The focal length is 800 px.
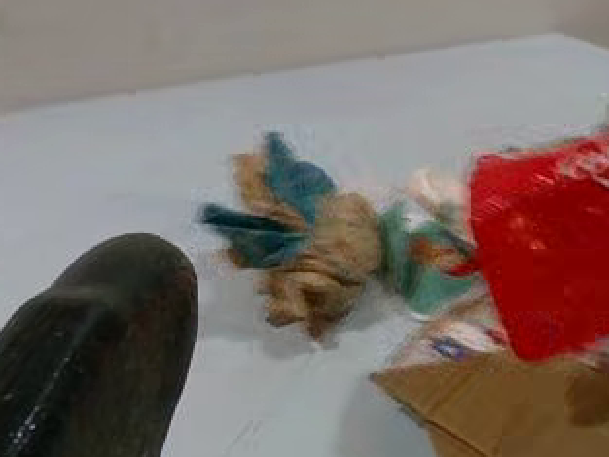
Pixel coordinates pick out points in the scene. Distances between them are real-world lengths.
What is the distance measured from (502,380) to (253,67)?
0.653 metres

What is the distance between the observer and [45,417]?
6.6 centimetres

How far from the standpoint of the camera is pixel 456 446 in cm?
26.6

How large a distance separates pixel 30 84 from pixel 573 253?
759 mm

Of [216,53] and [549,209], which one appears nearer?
[549,209]

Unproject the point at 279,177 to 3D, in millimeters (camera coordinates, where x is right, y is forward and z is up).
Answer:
(-12, 397, 25)

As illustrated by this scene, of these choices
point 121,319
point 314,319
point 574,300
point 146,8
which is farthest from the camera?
point 146,8

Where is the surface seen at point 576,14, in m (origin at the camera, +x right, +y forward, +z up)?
(0.327, 0.905, 0.257)

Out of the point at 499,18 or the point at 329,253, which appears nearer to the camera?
the point at 329,253

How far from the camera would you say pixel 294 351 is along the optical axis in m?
0.338

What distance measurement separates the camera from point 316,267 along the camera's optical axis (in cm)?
33.9

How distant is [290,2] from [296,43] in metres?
0.045

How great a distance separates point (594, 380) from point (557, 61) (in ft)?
1.958

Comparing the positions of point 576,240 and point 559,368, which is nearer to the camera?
point 576,240

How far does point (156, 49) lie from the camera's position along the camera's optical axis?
2.862 feet

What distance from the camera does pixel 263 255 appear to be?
0.348 m

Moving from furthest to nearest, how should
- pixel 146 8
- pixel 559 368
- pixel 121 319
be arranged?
pixel 146 8 → pixel 559 368 → pixel 121 319

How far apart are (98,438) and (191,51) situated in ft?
2.738

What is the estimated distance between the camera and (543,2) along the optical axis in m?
0.894

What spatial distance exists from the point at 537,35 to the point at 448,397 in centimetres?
71.8

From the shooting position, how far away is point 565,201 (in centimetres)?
24.5

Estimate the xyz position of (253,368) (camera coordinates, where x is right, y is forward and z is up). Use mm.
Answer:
(-20, 330, -59)

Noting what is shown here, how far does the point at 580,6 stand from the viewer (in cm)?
90.2
